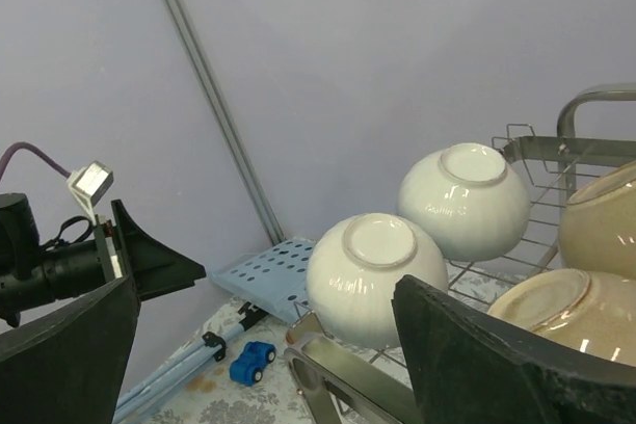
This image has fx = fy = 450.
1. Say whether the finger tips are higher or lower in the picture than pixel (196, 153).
The finger tips are lower in the picture.
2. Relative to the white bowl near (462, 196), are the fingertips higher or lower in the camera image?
In the camera image, the fingertips appear lower than the white bowl near (462, 196).
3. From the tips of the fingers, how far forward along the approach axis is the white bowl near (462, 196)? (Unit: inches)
Looking down the gripper's axis, the fingertips are behind the white bowl near (462, 196) by 6.9in.
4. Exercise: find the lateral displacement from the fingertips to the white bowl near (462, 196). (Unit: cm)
The off-center distance of the white bowl near (462, 196) from the gripper centerline is 16.2cm right.
